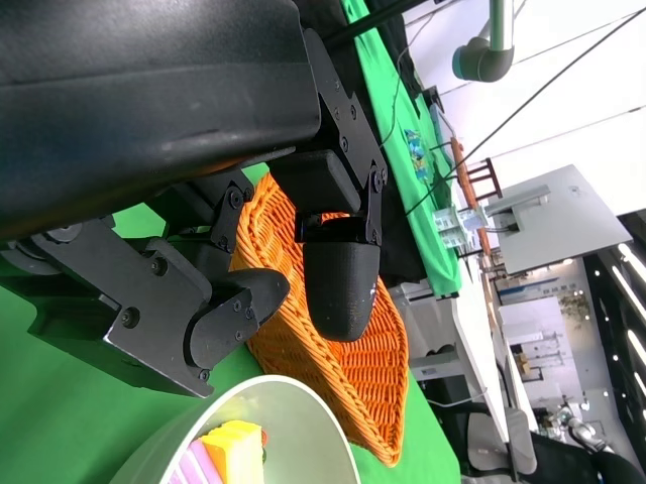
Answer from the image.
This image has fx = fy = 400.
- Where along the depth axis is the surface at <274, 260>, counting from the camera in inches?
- 17.1 inches.
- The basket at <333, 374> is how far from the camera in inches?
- 12.5 inches.
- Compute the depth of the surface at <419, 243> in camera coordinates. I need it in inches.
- 38.4 inches.
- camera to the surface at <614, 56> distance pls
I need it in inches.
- 62.1 inches.
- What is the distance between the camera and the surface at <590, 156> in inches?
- 73.8 inches.
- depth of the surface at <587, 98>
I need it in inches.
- 66.6 inches.
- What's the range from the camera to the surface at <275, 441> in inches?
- 11.7 inches.
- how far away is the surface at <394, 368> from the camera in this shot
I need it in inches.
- 18.9 inches.
